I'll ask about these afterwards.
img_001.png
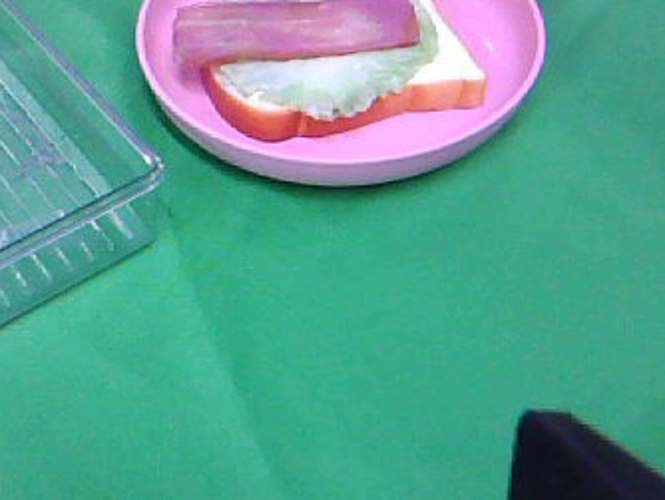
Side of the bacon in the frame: left.
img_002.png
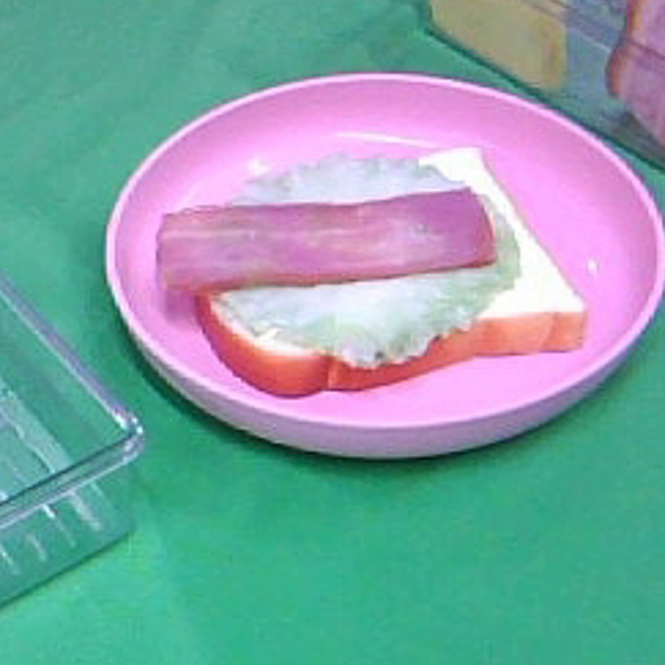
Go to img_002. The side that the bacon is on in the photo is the left.
